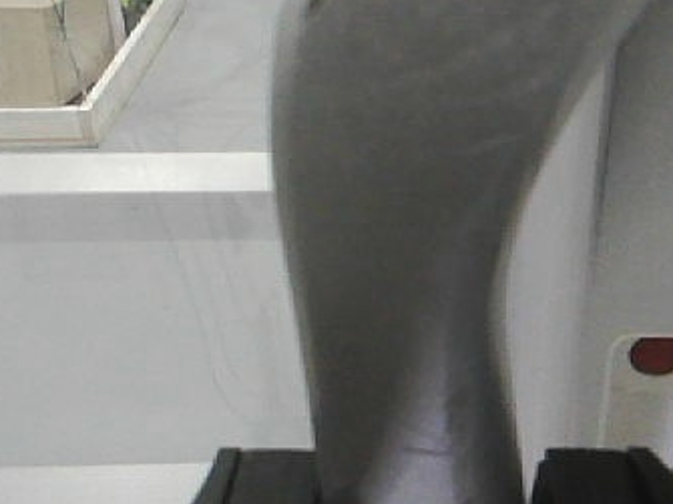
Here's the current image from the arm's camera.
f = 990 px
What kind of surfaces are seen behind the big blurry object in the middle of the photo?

Plain white and pale grey panels

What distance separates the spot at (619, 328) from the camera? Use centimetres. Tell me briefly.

I'd say 20.0 centimeters.

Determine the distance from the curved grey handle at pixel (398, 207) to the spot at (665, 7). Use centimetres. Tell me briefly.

About 11.2 centimeters apart.

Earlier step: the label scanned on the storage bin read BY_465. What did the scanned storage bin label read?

BY_465

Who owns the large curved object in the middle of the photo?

Can't tell from the photo

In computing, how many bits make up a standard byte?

Eight bits

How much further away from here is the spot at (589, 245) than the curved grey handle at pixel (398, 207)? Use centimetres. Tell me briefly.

11.9 centimeters more distance.

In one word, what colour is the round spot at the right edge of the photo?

Red

